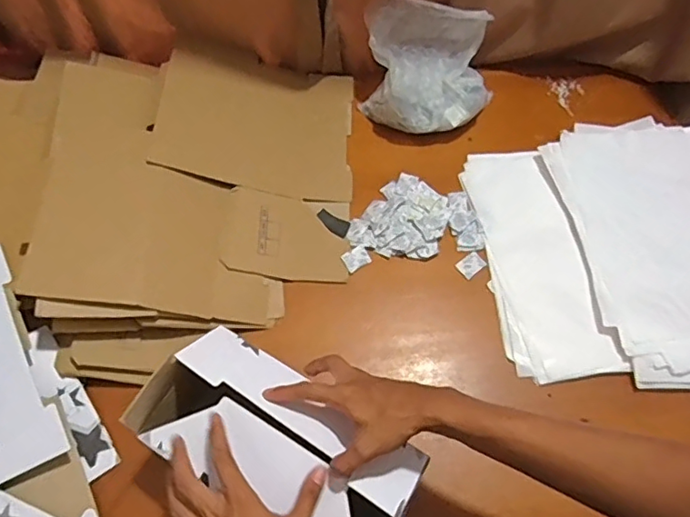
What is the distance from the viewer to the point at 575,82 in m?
0.979

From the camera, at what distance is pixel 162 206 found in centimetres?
77.9

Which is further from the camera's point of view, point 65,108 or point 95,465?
point 65,108

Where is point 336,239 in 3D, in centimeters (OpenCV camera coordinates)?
(-1.3, -3.0, 83.3)

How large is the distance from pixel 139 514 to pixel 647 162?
35.24 inches

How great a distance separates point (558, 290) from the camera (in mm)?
789

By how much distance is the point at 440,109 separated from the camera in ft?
2.909

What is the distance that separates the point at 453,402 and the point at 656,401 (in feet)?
1.229

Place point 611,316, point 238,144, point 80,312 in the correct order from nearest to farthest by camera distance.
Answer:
point 80,312 → point 611,316 → point 238,144

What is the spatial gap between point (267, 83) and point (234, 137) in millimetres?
154

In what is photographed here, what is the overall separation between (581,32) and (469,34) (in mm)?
190

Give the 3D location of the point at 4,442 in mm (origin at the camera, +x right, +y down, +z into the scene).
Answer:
(-394, 211, 649)

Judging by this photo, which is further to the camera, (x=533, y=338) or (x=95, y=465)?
(x=533, y=338)

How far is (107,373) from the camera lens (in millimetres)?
730

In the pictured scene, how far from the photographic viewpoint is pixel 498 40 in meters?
0.950

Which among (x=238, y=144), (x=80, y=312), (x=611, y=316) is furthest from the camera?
(x=238, y=144)

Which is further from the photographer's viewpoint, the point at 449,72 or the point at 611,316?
the point at 449,72

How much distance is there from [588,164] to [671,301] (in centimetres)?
24.2

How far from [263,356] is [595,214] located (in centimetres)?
54.8

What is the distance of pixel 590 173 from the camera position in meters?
0.874

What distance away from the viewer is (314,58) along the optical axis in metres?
0.930

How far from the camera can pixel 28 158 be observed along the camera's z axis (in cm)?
78.7

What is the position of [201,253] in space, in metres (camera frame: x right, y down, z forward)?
(-0.204, -0.009, 0.783)
